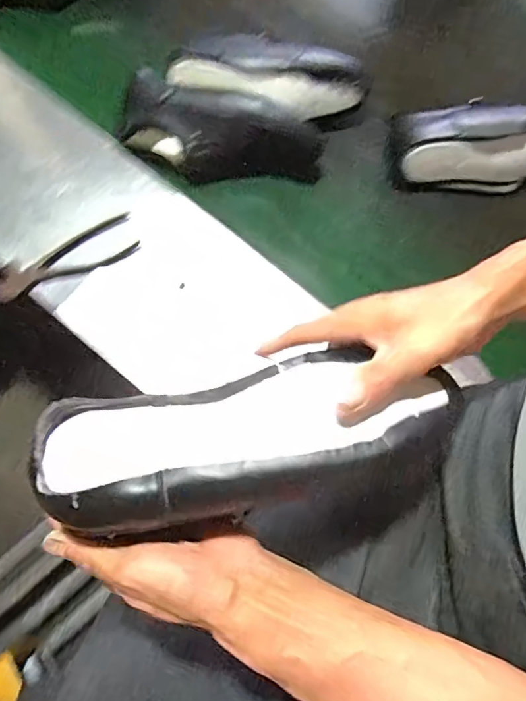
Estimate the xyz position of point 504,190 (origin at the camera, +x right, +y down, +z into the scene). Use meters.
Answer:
(0.352, -0.234, 0.731)

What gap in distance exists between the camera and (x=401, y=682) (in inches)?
12.37

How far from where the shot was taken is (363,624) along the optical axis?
13.28 inches

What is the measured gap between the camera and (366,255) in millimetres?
730

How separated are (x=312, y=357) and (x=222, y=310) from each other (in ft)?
0.95

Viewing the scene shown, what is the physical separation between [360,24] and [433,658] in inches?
38.63

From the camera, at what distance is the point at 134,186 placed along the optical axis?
691 millimetres

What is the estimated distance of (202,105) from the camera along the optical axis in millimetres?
670

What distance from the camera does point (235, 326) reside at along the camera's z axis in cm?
63.1

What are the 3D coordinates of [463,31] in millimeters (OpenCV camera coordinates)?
(352, -563, 875)

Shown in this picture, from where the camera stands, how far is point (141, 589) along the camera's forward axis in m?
0.33

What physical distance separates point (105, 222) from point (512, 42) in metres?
0.77

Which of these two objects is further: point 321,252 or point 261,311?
point 321,252

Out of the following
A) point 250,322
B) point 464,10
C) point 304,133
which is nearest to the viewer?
point 250,322

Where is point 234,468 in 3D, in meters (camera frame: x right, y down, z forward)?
(-0.017, 0.071, 0.315)

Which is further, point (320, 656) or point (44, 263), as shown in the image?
point (44, 263)

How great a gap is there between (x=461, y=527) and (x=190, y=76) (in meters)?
0.64

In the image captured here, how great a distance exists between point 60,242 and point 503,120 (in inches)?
24.07

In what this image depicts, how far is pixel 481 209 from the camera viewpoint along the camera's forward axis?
73.7 cm

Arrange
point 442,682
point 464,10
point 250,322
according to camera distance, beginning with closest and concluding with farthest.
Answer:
point 442,682, point 250,322, point 464,10

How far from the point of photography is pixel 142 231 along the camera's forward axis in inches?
26.24

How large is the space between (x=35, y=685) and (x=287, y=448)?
0.76 metres

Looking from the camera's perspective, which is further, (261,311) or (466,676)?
(261,311)
